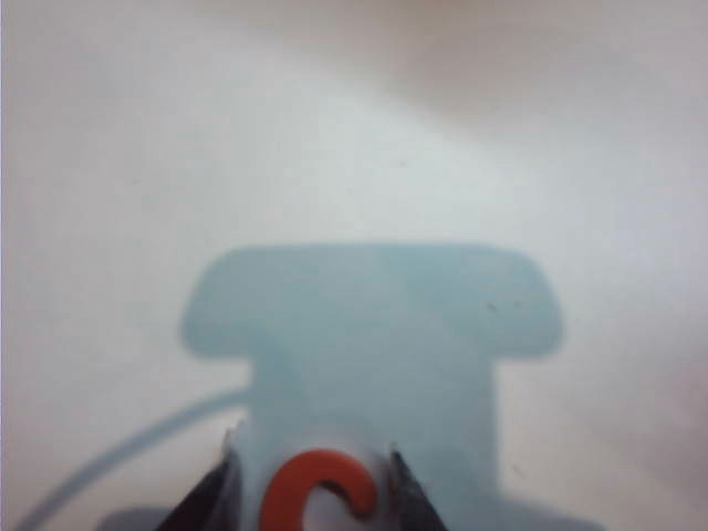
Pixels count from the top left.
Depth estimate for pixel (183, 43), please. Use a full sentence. The camera is separated from pixel (183, 43) by 12.7 cm.
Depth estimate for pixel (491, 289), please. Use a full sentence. The camera is separated from pixel (491, 289) by 10.9 cm.
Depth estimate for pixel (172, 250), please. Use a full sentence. The camera is separated from pixel (172, 250) by 11.5 cm.
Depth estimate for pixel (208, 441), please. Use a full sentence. The camera is separated from pixel (208, 441) by 10.5 cm.
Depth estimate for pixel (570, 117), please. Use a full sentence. The camera is separated from pixel (570, 117) by 11.7 cm.
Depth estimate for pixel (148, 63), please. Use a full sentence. The camera is separated from pixel (148, 63) by 12.7 cm.
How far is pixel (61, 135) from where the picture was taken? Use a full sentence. From the lens, pixel (61, 135) is about 12.3 cm away.
